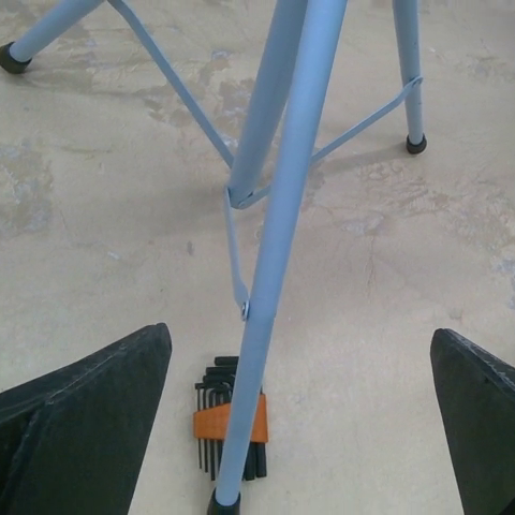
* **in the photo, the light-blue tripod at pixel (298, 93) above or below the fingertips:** above
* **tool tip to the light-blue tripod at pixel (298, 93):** 3 in
